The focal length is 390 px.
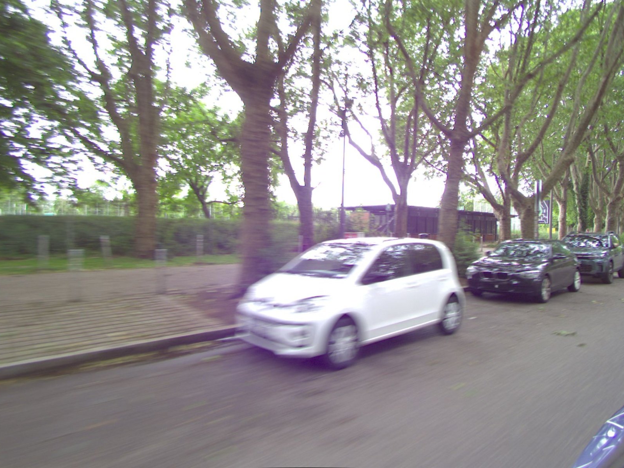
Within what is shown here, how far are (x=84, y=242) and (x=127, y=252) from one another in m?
2.42

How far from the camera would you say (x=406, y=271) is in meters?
5.59

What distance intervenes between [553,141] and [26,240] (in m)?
49.1

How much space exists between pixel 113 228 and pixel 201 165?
22.0ft

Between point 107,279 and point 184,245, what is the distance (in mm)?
7183

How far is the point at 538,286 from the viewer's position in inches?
342

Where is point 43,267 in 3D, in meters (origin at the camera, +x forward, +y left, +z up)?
(10.23, 7.13, -0.86)

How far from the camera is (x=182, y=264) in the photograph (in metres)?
12.5

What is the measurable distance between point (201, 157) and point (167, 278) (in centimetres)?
1392

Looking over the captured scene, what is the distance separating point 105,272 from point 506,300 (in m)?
10.1

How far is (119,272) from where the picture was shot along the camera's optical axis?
10.5 meters

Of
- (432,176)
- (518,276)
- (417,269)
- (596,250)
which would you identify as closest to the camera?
(417,269)

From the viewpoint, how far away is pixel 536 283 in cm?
863

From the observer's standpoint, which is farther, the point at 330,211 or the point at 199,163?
the point at 199,163

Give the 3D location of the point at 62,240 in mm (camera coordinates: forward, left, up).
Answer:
(13626, 8840, -207)

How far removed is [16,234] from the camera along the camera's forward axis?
13.1 meters

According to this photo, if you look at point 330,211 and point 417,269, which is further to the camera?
point 330,211

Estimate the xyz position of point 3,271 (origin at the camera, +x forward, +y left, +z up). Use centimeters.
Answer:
(977, 784, -91)

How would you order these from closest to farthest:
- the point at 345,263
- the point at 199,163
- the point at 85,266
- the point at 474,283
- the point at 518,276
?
1. the point at 345,263
2. the point at 518,276
3. the point at 474,283
4. the point at 85,266
5. the point at 199,163

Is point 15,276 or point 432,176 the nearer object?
point 15,276

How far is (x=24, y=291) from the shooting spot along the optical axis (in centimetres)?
766

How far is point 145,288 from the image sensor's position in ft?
27.9

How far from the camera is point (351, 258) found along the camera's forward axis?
6.53 meters
